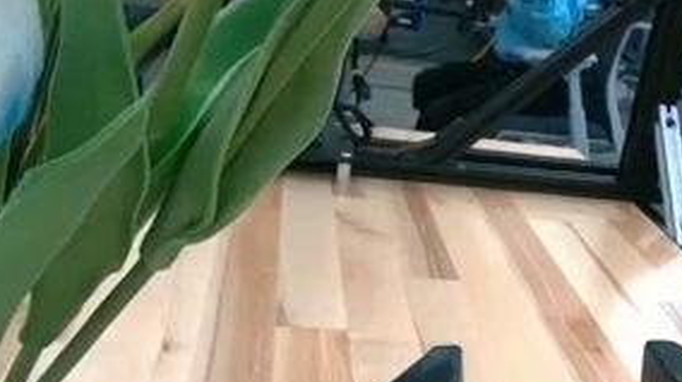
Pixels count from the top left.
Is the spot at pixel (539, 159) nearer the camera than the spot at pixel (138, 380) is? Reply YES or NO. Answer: NO
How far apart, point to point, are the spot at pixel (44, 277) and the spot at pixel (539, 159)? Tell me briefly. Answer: That's roughly 74.6 centimeters.
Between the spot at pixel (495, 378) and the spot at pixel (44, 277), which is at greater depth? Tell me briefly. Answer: The more distant is the spot at pixel (495, 378).
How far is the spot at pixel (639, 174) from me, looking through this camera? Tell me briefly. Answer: Roughly 79.5 centimeters.
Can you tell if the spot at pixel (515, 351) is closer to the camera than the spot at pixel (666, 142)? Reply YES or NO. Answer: YES
